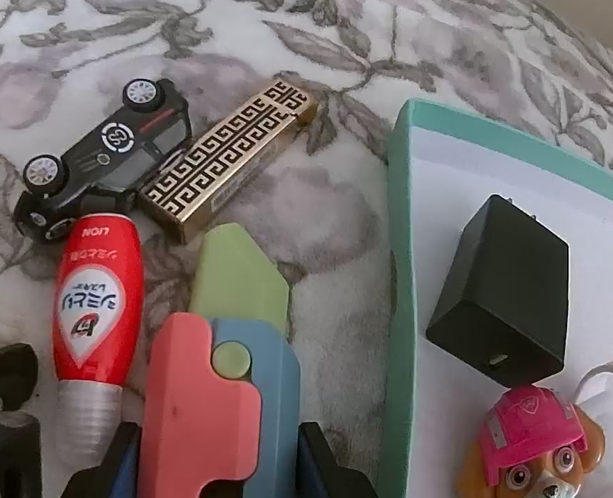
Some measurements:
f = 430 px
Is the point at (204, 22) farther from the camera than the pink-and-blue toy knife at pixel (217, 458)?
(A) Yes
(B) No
A

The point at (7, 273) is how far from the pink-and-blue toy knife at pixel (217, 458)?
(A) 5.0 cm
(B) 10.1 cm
B

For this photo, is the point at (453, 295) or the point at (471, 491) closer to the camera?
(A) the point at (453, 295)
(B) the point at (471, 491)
B

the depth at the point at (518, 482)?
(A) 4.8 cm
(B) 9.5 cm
B

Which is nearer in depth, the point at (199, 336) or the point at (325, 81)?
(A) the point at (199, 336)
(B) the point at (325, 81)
A

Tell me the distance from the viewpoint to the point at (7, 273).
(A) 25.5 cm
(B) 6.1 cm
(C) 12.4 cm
C

